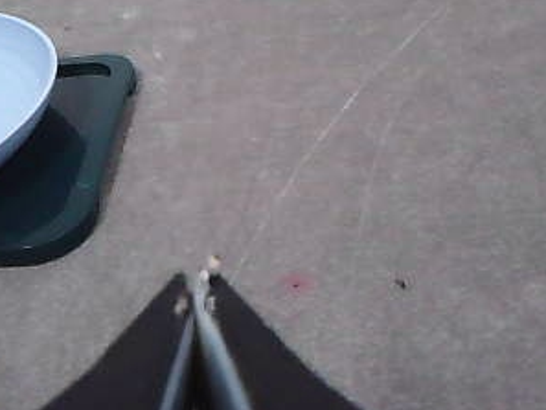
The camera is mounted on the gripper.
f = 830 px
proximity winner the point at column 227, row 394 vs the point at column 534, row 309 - the point at column 227, row 394
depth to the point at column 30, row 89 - 39.5 cm
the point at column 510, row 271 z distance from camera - 29.8 cm
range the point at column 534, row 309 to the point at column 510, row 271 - 1.9 cm
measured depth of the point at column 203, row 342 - 11.2 cm
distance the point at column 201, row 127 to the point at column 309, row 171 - 6.5 cm
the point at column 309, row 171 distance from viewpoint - 35.4 cm
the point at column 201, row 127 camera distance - 39.0 cm
